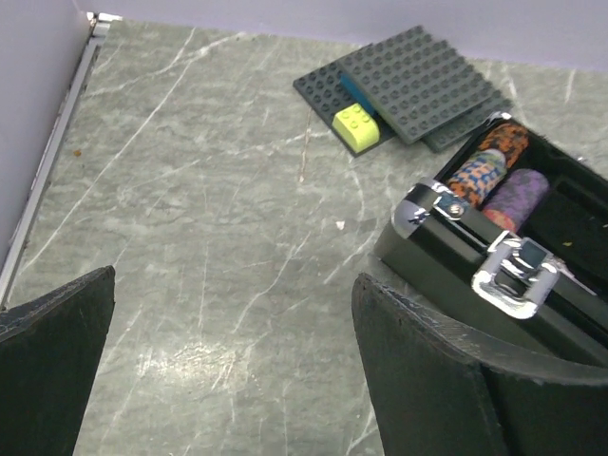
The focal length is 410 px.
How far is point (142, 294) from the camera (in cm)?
41.0
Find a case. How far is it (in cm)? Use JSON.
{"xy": [547, 285], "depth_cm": 17.3}
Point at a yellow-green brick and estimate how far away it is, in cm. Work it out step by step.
Position in the image: (354, 125)
Opposite edges: (341, 110), (372, 145)
Apparent span = √((372 − 341)² + (145 − 110)²) = 47 px
True span ≈ 5.3 cm
Depth = focal length × true span ÷ apparent span = 410 × 5.3 ÷ 47 = 46.2 cm
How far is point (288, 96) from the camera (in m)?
0.513
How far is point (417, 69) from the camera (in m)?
0.471
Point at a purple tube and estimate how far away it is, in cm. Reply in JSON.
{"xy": [514, 201], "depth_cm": 40.6}
